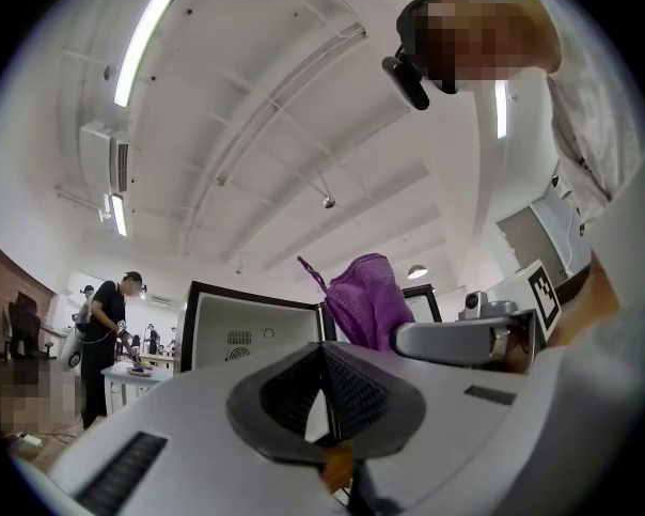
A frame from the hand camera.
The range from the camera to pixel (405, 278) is 524.0 centimetres.
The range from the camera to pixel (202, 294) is 31.1 centimetres.
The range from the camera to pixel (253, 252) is 425.0 centimetres.
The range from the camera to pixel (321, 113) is 178.8 centimetres.
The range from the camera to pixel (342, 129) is 204.0 centimetres.
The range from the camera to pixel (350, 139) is 217.8 centimetres.
